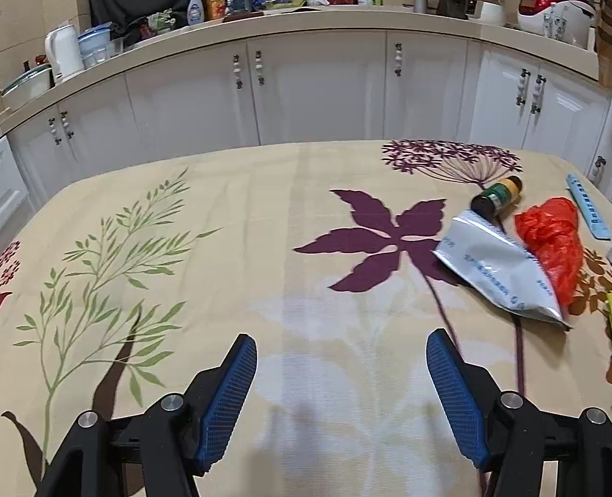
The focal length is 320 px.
**Find the distance between the silver pouch located at [496, 275] and the camera.**
around 16.3 centimeters

**what depth is the cluttered counter located at [316, 18] at**
around 75.8 centimeters

**What's the z-distance of the spot at [236, 464] from the camera?**
around 11.7 centimeters

**When you look at this picture and think about how far things are from the camera, which would you say is nearer, the spot at [559, 158] or the spot at [441, 278]?**
the spot at [441, 278]

